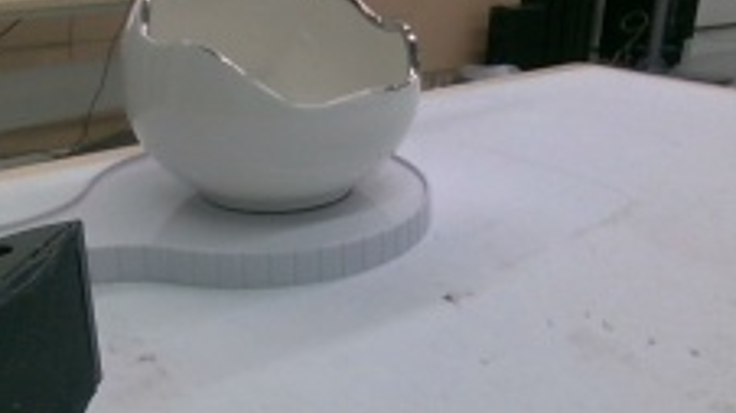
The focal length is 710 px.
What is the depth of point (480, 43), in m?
3.59
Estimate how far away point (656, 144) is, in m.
0.50
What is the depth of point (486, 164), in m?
0.44
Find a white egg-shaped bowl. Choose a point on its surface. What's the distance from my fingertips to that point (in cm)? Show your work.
Where the fingertips would meet: at (422, 261), depth ~ 11.4 cm
White egg-shaped bowl: at (249, 118), depth ~ 27.6 cm
Ahead = object depth - fingertip depth = 27.6 - 11.4 = 16.2 cm
Right of the fingertips ~ -5.4 cm
Down from the fingertips ~ -4.5 cm
Total distance = sqrt(ahead**2 + right**2 + down**2) = sqrt(16.2**2 + (-5.4)**2 + (-4.5)**2) = 17.7 cm
